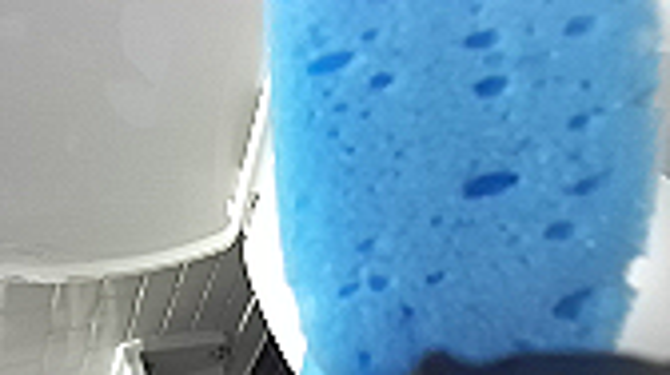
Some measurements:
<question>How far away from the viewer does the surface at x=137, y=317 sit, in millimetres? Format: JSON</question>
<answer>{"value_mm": 827}</answer>
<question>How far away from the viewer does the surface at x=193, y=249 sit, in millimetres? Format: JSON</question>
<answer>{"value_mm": 400}</answer>
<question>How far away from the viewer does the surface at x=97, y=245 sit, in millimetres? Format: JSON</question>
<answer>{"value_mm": 362}</answer>
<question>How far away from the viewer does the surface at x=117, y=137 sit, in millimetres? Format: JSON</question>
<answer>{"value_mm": 345}</answer>
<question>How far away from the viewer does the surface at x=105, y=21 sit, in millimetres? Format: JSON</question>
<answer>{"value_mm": 313}</answer>
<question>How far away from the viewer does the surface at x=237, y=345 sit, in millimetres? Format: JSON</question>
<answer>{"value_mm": 1110}</answer>
